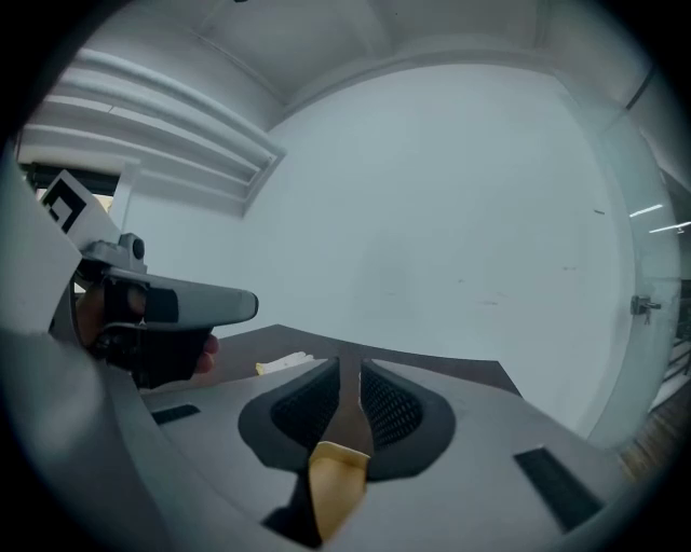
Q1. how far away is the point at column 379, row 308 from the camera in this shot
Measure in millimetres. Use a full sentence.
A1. Relative to the camera, the point at column 379, row 308 sits at a depth of 744 millimetres.

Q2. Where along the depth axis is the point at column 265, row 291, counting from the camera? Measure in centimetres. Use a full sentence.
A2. The point at column 265, row 291 is at a depth of 112.2 centimetres.

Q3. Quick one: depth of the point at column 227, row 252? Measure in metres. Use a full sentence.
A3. The camera is separated from the point at column 227, row 252 by 1.245 metres.

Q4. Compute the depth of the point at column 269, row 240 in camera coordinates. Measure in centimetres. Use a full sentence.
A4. The z-distance from the camera to the point at column 269, row 240 is 112.1 centimetres.

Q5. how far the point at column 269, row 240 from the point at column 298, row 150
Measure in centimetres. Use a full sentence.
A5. The point at column 269, row 240 and the point at column 298, row 150 sit about 73.8 centimetres from each other.

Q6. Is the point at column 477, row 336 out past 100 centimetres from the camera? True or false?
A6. false

